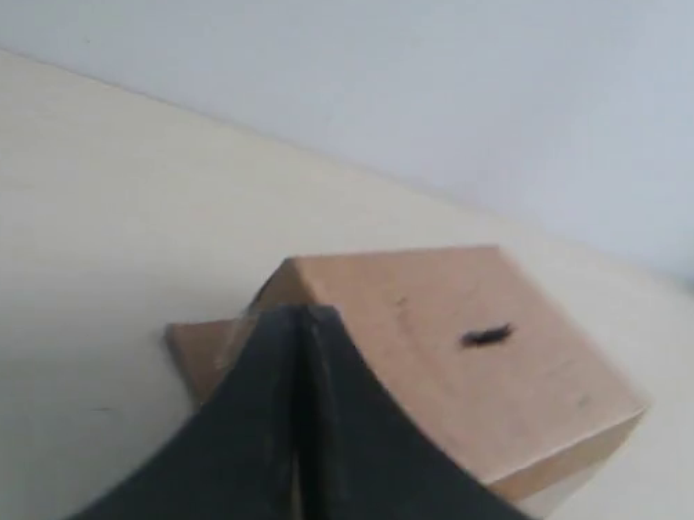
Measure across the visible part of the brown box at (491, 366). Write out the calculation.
Actual size ≈ 17.5 cm
Opposite edges: (343, 255), (609, 454)
Size in the image = √((609 - 343)² + (454 - 255)²) = 332 px
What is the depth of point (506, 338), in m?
0.361
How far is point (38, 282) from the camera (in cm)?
39.8
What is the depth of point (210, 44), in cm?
65.2
